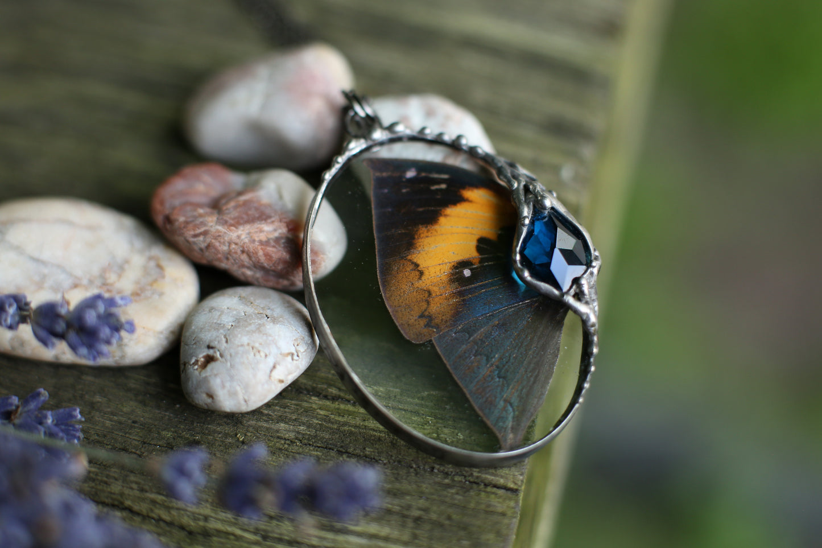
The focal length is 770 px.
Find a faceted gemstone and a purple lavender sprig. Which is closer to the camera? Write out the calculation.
Faceted gemstone: at (553, 252), depth ~ 11.4 cm
Purple lavender sprig: at (277, 483), depth ~ 8.7 cm
Comparison: 8.7 < 11.4
Closer: purple lavender sprig
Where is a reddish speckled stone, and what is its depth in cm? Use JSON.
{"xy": [247, 224], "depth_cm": 12.1}
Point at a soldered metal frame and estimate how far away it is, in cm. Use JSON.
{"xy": [526, 210], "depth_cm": 11.8}
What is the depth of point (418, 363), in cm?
11.4
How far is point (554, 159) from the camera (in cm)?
15.5
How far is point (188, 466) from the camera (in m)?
0.086
